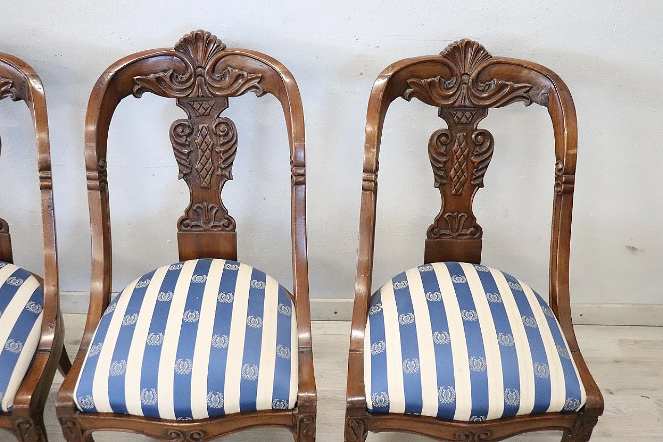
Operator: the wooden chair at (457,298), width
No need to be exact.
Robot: roughly 0.4 meters
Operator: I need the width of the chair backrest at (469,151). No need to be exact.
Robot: 0.4 meters wide.
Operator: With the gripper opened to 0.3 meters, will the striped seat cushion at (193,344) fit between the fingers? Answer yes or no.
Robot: No
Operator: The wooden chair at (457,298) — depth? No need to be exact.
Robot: Maybe 1.6 meters.
